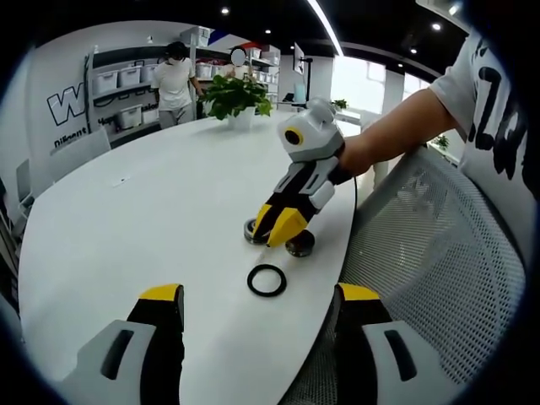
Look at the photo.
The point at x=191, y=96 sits 2057 mm from the camera.
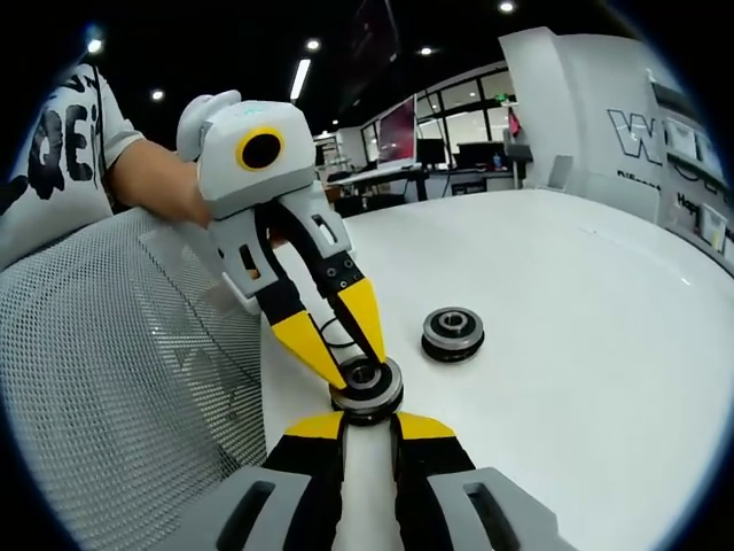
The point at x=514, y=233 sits 351 mm from the camera.
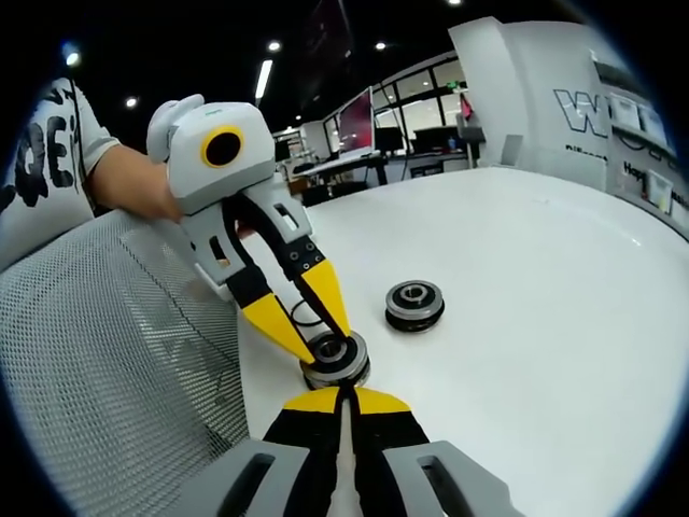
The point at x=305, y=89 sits 2999 mm from the camera.
